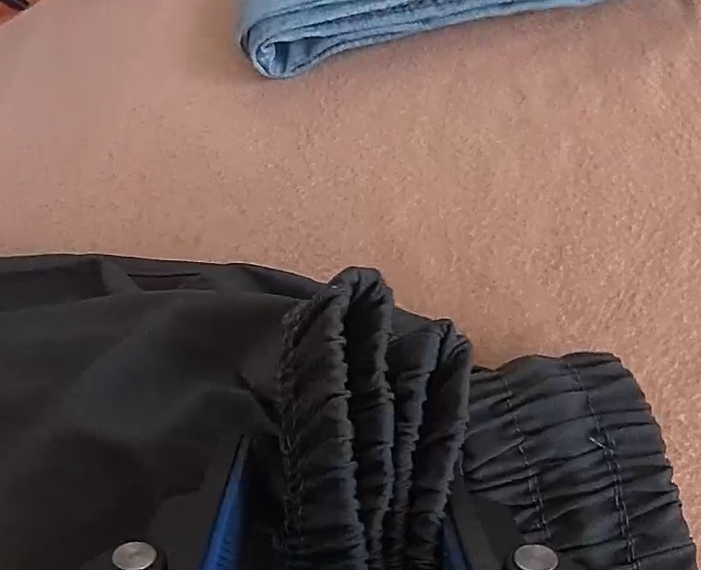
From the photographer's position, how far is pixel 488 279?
0.587ft

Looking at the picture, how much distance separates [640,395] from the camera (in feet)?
0.402

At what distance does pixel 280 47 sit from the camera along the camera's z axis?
0.240m

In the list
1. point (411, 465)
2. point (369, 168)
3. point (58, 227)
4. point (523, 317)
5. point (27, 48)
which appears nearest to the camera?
point (411, 465)

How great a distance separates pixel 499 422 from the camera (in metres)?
0.123

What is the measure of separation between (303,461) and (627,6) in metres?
0.238

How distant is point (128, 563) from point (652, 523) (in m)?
0.105

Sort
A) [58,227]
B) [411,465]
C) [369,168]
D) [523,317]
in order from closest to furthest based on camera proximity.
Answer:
[411,465] → [523,317] → [369,168] → [58,227]

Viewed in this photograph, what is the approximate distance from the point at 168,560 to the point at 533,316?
0.129 metres

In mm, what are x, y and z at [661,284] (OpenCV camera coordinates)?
(97, -1, 162)

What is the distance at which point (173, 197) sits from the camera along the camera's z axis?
0.234 meters

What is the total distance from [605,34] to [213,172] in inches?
7.06

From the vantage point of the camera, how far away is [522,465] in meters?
0.117

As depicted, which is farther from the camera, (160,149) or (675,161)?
(160,149)

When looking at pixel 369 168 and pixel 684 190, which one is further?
pixel 369 168

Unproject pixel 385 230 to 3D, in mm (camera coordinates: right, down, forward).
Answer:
(12, -19, 198)

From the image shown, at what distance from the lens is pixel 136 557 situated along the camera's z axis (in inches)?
2.87

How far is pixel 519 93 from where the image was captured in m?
0.210

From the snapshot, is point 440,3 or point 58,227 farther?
point 58,227

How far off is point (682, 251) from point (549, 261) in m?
0.046

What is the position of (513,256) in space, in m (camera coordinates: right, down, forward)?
(0.052, -0.009, 0.180)

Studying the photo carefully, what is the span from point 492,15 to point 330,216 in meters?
0.123

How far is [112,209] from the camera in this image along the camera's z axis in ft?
0.795
